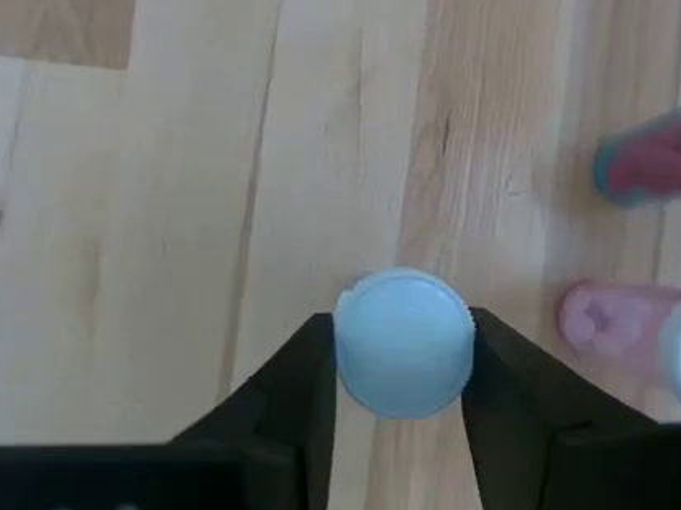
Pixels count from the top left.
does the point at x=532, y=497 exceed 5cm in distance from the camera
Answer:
yes
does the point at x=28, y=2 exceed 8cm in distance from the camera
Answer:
yes
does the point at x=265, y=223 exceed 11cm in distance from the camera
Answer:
yes
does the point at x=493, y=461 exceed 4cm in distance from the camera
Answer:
yes
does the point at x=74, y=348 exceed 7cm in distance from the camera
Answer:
yes
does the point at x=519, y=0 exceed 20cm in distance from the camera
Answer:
no
